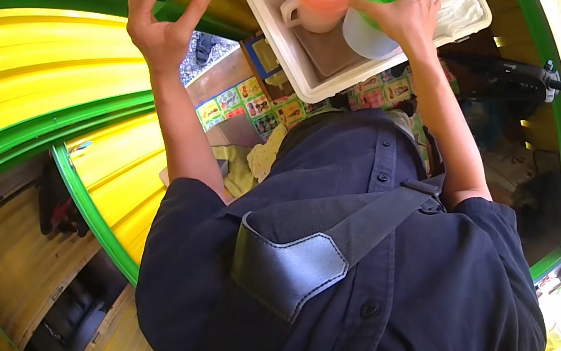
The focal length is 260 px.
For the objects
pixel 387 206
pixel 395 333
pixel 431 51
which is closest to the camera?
pixel 395 333

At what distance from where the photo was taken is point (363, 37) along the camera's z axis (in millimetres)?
417

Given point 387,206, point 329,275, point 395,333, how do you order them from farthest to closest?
point 387,206, point 329,275, point 395,333

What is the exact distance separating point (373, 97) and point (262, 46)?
2.714 ft

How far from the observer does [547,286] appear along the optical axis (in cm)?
47.6

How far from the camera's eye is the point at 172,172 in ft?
1.277

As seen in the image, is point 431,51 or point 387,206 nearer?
point 387,206

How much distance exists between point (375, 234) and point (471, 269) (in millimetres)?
93

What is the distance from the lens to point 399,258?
18.0cm

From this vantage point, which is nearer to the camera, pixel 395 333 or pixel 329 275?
pixel 395 333

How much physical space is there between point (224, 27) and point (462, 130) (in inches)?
34.90

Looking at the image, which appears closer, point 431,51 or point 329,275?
point 329,275

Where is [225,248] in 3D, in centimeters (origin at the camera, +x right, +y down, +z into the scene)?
(-4.9, 6.2, 21.3)

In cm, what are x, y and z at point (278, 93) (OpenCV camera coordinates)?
(-1.3, -28.2, 86.8)

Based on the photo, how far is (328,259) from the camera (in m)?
0.184

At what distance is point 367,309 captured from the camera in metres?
0.152

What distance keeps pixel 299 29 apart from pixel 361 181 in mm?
557

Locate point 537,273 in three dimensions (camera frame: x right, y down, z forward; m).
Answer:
(0.838, 0.383, 0.496)

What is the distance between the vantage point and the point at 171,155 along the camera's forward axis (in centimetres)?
37.0

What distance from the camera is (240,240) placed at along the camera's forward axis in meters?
0.188

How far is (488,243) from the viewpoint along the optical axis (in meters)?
0.182

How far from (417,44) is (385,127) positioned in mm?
135

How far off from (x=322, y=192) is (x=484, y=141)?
1.352 metres
